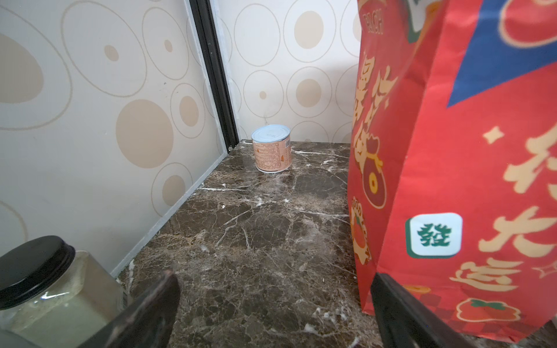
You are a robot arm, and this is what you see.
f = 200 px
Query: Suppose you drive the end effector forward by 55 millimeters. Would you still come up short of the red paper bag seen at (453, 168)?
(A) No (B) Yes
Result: (A) No
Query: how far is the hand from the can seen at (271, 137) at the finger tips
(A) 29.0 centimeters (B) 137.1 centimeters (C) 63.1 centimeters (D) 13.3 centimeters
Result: (A) 29.0 centimeters
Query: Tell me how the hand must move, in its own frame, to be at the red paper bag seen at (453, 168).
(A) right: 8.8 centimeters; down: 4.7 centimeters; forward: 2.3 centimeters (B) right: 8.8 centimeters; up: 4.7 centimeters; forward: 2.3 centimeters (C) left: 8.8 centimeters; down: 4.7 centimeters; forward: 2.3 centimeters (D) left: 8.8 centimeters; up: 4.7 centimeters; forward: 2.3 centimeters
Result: (B) right: 8.8 centimeters; up: 4.7 centimeters; forward: 2.3 centimeters
